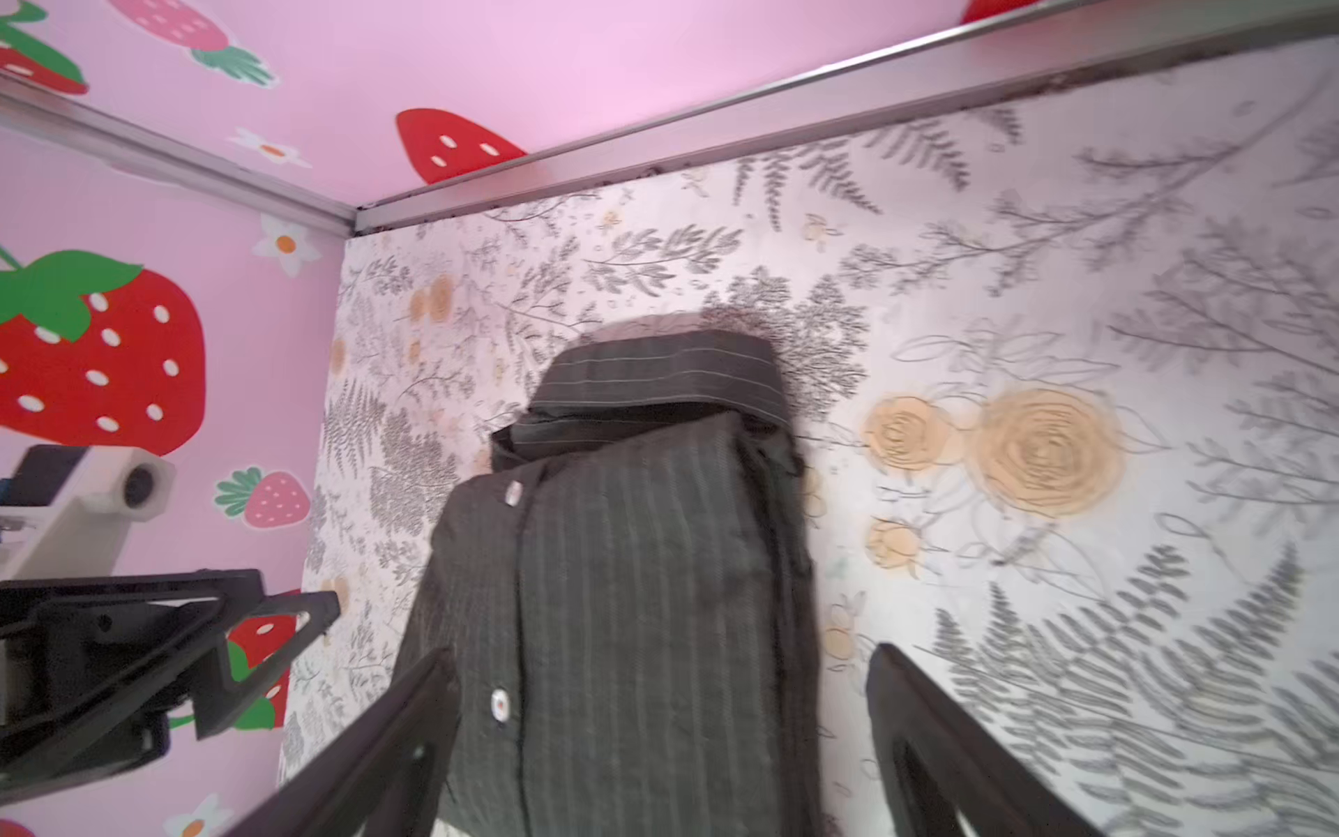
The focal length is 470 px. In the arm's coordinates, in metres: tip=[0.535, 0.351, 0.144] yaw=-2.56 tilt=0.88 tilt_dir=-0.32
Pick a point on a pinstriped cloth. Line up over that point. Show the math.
Pinstriped cloth: pixel (621, 600)
Going straight down, the gripper lands at: (835, 586)
Offset right in the image ~ -0.070 m
Offset up in the image ~ -0.004 m
Image right, in the arm's axes = (cos(yaw), sin(yaw)) = (cos(-2.56), sin(-2.56)) = (-0.836, -0.549)
Image up, in the arm's axes = (-sin(yaw), cos(yaw)) = (0.549, -0.836)
Move = offset right * image right + offset up * image up = -0.070 * (-0.836, -0.549) + (-0.004) * (0.549, -0.836) = (0.056, 0.042) m
New position = tip + move = (0.535, 0.351) + (0.056, 0.042) = (0.591, 0.393) m
Distance to move = sqrt(0.056**2 + 0.042**2) = 0.070 m
Lined up to begin with (within 0.02 m)? 0.070 >= 0.02, so no
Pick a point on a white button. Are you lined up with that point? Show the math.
White button: pixel (499, 695)
Going straight down, the gripper lands at: (835, 586)
Offset right in the image ~ -0.126 m
Offset up in the image ~ -0.045 m
Image right, in the arm's axes = (cos(yaw), sin(yaw)) = (cos(-2.56), sin(-2.56)) = (-0.836, -0.549)
Image up, in the arm's axes = (-sin(yaw), cos(yaw)) = (0.549, -0.836)
Move = offset right * image right + offset up * image up = -0.126 * (-0.836, -0.549) + (-0.045) * (0.549, -0.836) = (0.081, 0.107) m
New position = tip + move = (0.535, 0.351) + (0.081, 0.107) = (0.616, 0.458) m
Distance to move = sqrt(0.081**2 + 0.107**2) = 0.134 m
Lined up (within 0.02 m)? 0.134 >= 0.02, so no
